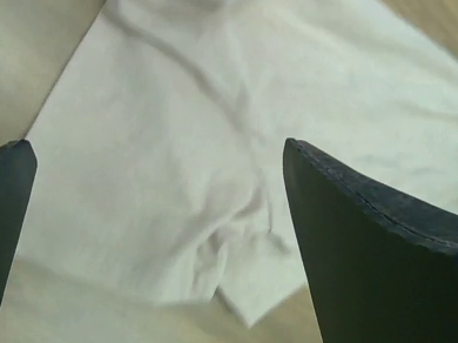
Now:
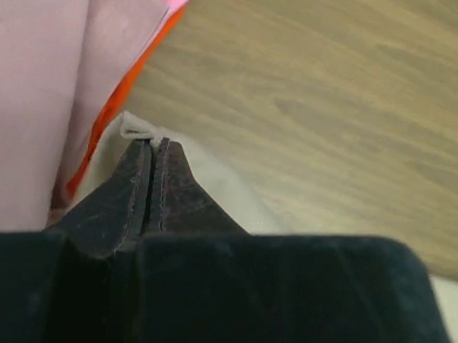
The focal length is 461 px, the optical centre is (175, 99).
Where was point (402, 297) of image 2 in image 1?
on the gripper
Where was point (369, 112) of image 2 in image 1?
out of view
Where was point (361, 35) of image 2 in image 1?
out of view
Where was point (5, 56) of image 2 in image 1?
out of view
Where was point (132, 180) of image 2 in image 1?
on the gripper
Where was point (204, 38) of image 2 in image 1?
out of view
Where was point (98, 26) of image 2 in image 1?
out of view
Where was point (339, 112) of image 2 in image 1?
out of view
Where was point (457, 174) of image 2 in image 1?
out of view
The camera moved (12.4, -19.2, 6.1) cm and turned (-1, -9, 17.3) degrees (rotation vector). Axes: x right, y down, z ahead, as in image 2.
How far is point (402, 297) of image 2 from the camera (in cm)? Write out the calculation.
Match in image 1: it moves with the camera, so can't triangulate
Estimated depth ≈ 3.2 cm
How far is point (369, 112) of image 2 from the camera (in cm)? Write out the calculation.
Match in image 1: out of view, so can't triangulate
Estimated depth ≈ 32.6 cm
